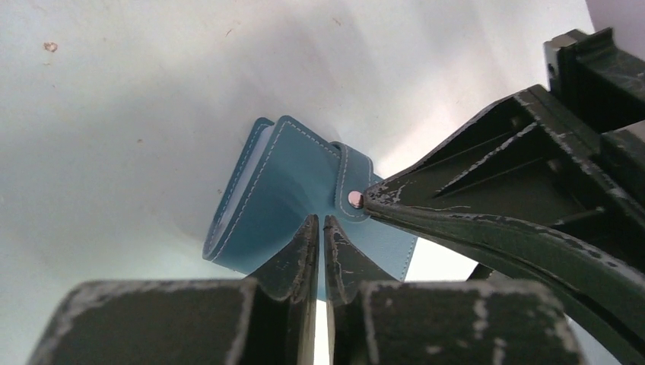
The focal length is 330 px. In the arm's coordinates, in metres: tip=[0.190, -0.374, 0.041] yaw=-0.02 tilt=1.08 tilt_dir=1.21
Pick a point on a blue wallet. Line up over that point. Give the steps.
Blue wallet: pixel (299, 172)
Going straight down, the gripper lands at: (289, 221)
Error right in the picture ≈ -0.008 m (measured parallel to the ground, though from here the point appears right of the landing spot)
Error up in the picture ≈ 0.023 m
Picture right, in the arm's axes = (cos(yaw), sin(yaw)) = (cos(-0.02), sin(-0.02)) = (1.000, -0.020)
Picture up, in the arm's axes = (-sin(yaw), cos(yaw)) = (0.020, 1.000)
Move = error right × picture right + error up × picture up = -0.008 × (1.000, -0.020) + 0.023 × (0.020, 1.000) = (-0.008, 0.023) m
New position = tip + move = (0.190, -0.374) + (-0.008, 0.023) = (0.182, -0.351) m
Length of the move = √((-0.008)² + 0.023²) = 0.024 m
Already lined up (within 0.02 m)? 0.024 ≥ 0.02, so no
